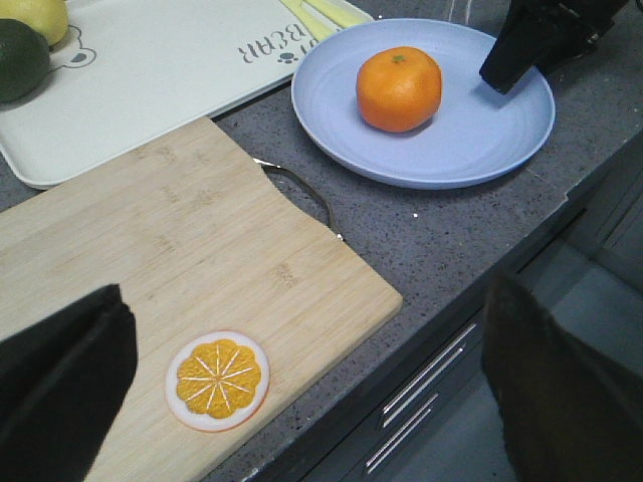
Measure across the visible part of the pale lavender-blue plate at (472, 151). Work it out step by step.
True size: about 22.1 cm
Edges: (291, 91), (554, 117)
Size in pixels = sqrt((554 - 291)^2 + (117 - 91)^2) = 264 px
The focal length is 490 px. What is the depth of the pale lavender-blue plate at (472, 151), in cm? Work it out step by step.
Distance from the camera = focal length * true size / size in pixels = 490 * 22.1 / 264 = 41.0 cm
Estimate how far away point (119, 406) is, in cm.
9.4
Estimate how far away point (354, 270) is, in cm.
33.1
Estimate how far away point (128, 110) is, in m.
0.453
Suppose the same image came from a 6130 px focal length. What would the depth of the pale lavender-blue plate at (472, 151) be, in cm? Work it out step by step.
Distance from the camera = focal length * true size / size in pixels = 6130 * 22.1 / 264 = 513.2 cm
